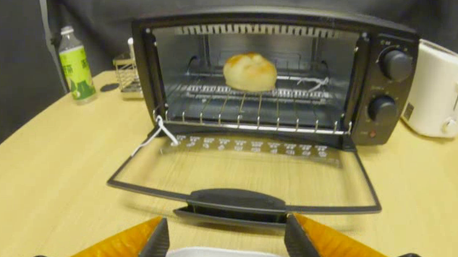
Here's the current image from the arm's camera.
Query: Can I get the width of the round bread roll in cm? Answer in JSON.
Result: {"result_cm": 6.8}
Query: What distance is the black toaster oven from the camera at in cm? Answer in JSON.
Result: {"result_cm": 20.9}
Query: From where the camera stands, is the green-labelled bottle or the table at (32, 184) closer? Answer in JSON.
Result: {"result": "table"}
